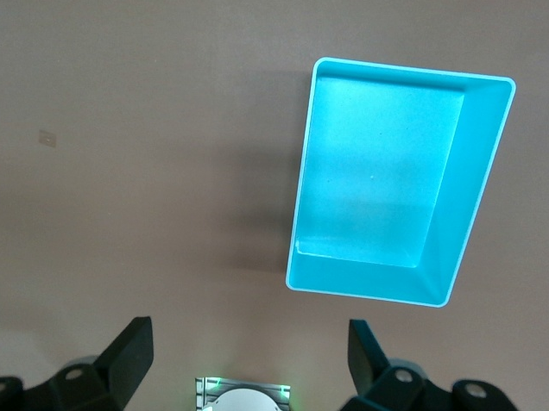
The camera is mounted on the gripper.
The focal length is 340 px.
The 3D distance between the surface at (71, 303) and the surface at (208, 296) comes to twenty-eight centimetres.
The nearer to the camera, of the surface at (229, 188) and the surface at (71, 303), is the surface at (229, 188).
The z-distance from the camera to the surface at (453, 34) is forty-six centimetres.
